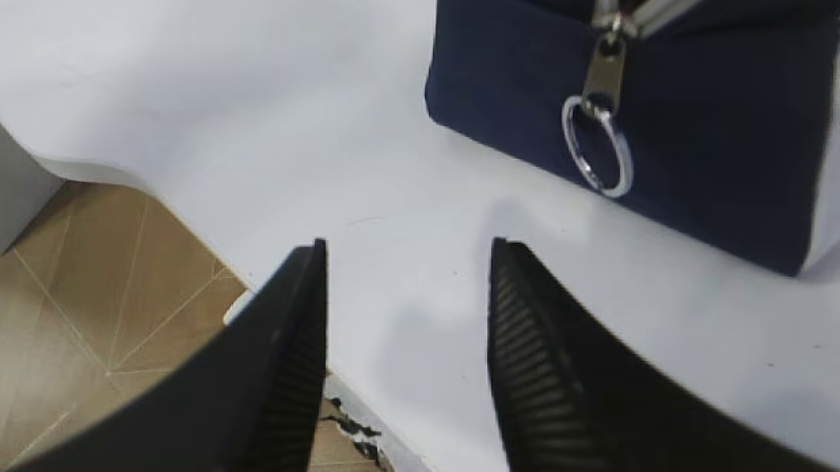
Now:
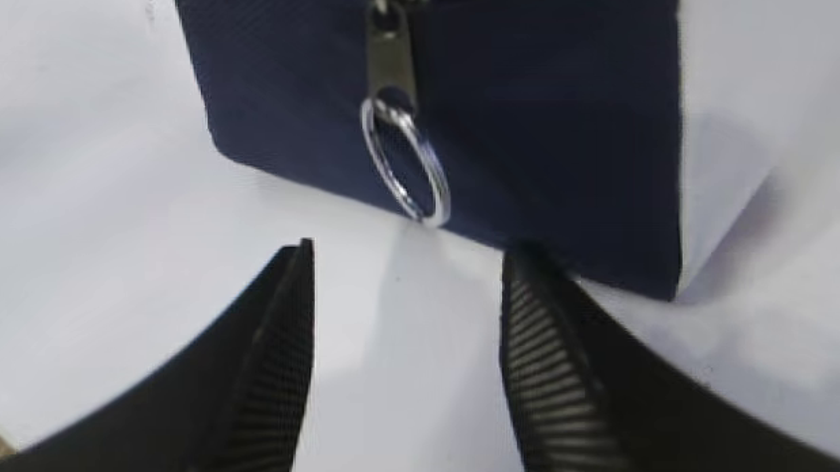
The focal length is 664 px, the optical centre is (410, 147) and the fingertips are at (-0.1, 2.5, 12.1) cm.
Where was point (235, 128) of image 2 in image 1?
[448, 98]
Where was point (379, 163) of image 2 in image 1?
[571, 143]
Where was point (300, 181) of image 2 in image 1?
[487, 144]
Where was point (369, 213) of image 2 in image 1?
[542, 176]
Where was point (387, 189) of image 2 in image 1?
[574, 163]
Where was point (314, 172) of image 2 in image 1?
[503, 140]
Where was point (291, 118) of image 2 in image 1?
[497, 101]
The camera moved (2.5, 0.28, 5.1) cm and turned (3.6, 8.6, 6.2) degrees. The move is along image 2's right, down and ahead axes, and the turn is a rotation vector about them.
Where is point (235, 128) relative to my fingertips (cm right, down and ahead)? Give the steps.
Same point in image 1: (448, 98)
Lens distortion: small
With the camera's turn undone = (448, 98) rotated by (-3.6, -8.6, -6.2) degrees = (345, 141)
Parallax in x = 345 - 235 = 110 px
Pixels from centre = 345 - 410 = -65 px
Depth = (focal length * move right - pixels from centre * move ahead) / parallax = (664 * 2.5 - (-65) * 5.1) / 110 = (1660 - (-331.5)) / 110 = 1991.5 / 110 = 18.1 cm
Right of the camera = (x - centre x) * depth / focal length = (235 - 410) * 18.1 / 664 = -4.8 cm
Down from the camera = (y - centre y) * depth / focal length = (128 - 147) * 18.1 / 664 = -0.5 cm
Offset = (right, down, depth) - fingertips = (-4.8, -0.5, 18.1) - (-0.1, 2.5, 12.1) = (-4.7, -3.0, 6.0) cm
Between the fingers? no
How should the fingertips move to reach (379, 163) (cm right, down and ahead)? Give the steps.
Same point in image 1: (571, 143)
Lens distortion: small
With the camera's turn undone = (571, 143) rotated by (-3.6, -8.6, -6.2) degrees = (470, 173)
Parallax in x = 470 - 379 = 91 px
Pixels from centre = 470 - 410 = 60 px
Depth = (focal length * move right - pixels from centre * move ahead) / parallax = (664 * 2.5 - 60 * 5.1) / 91 = (1660 - 306) / 91 = 1354 / 91 = 14.9 cm
Right of the camera = (x - centre x) * depth / focal length = (379 - 410) * 14.9 / 664 = -0.7 cm
Down from the camera = (y - centre y) * depth / focal length = (163 - 147) * 14.9 / 664 = 0.4 cm
Offset = (right, down, depth) - fingertips = (-0.7, 0.4, 14.9) - (-0.1, 2.5, 12.1) = (-0.6, -2.1, 2.8) cm
Between the fingers? no
